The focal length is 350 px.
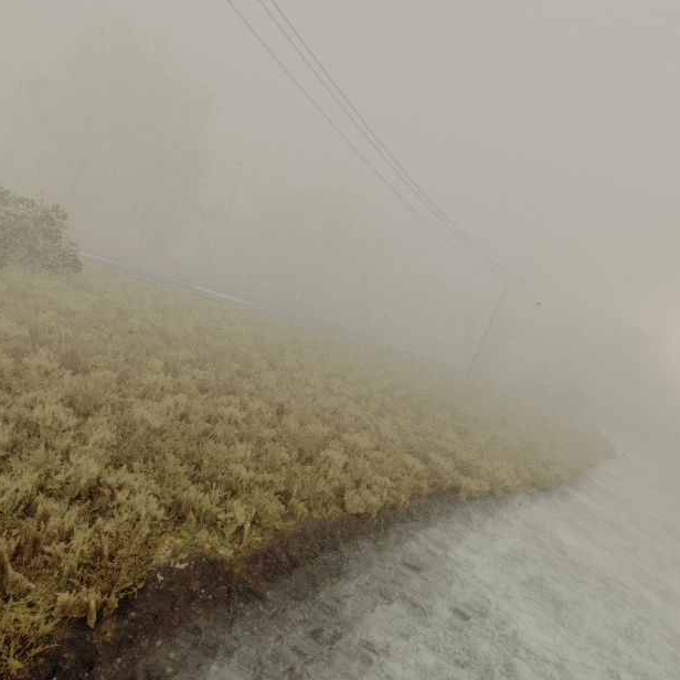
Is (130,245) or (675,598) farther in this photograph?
(130,245)

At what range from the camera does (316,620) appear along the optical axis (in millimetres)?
4292

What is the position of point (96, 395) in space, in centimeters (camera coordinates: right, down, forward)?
(-441, 102, 639)

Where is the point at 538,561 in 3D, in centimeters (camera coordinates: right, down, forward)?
(447, 501, 790)

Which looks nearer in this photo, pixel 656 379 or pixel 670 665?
pixel 670 665

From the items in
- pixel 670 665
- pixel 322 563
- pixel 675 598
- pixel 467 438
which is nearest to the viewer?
pixel 322 563

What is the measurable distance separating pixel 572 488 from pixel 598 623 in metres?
8.75

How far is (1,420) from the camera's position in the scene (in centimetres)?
510

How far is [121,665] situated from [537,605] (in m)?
6.82

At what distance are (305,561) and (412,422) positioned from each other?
8951 millimetres

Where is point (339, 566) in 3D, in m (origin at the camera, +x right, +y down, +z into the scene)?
(-0.01, 3.42, 5.26)

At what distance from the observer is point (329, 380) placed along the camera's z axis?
13612mm

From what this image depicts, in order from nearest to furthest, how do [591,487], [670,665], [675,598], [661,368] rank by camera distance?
1. [670,665]
2. [675,598]
3. [591,487]
4. [661,368]

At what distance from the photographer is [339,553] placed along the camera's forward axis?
217 inches

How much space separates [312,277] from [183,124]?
90.6 ft

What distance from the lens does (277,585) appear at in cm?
452

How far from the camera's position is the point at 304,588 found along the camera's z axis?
15.2 feet

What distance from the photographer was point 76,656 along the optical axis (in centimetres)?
303

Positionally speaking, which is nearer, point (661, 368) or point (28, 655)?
point (28, 655)

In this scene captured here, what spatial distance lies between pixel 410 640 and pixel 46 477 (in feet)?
17.2
